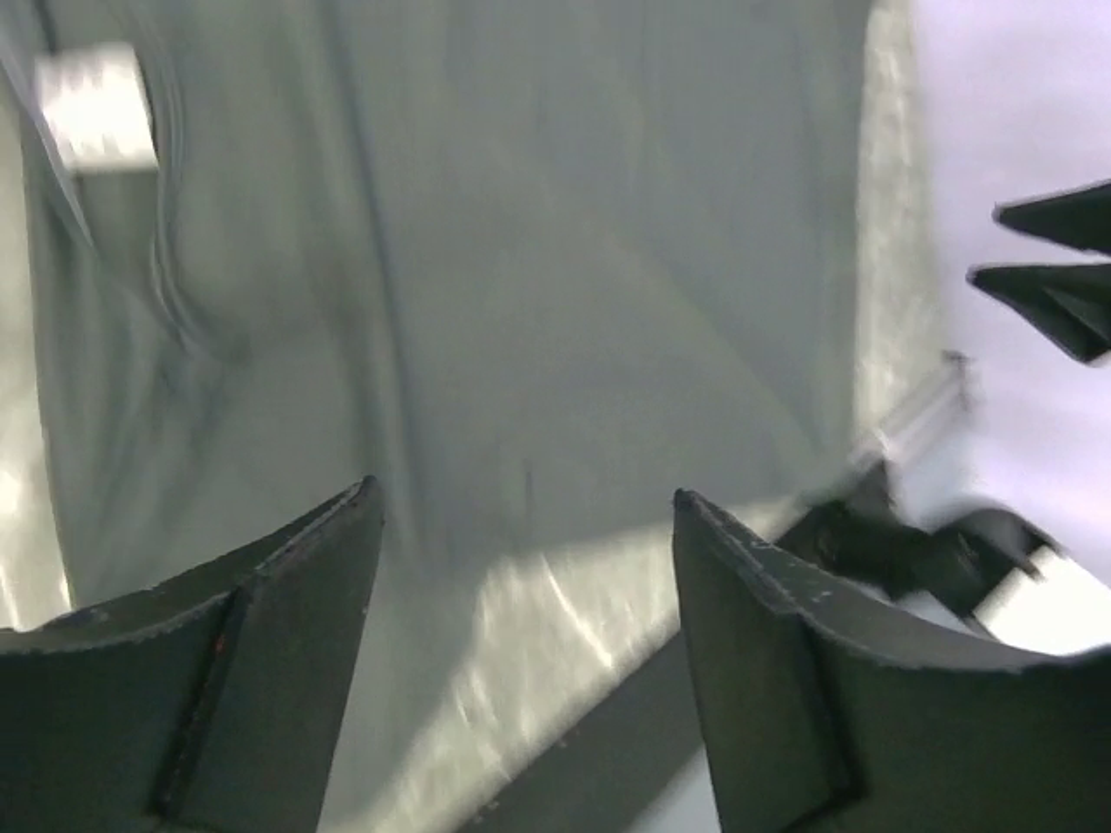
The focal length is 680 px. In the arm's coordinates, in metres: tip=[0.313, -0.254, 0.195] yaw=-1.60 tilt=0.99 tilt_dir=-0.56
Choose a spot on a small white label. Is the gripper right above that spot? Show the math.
Small white label: pixel (91, 91)
Spot straight below the gripper: (288, 435)
Offset right in the image ≈ -0.069 m
Offset up in the image ≈ 0.126 m
Image right, in the arm's axes = (cos(yaw), sin(yaw)) = (cos(-1.60), sin(-1.60)) = (-0.029, -1.000)
Image up, in the arm's axes = (-sin(yaw), cos(yaw)) = (1.000, -0.029)
Move = offset right · image right + offset up · image up = -0.069 · (-0.029, -1.000) + 0.126 · (1.000, -0.029) = (0.128, 0.065) m
Goal = tip + move = (0.313, -0.254) + (0.128, 0.065) = (0.441, -0.189) m
Distance to move = √(0.128² + 0.065²) = 0.144 m
Lined up (within 0.02 m)? 0.144 ≥ 0.02, so no
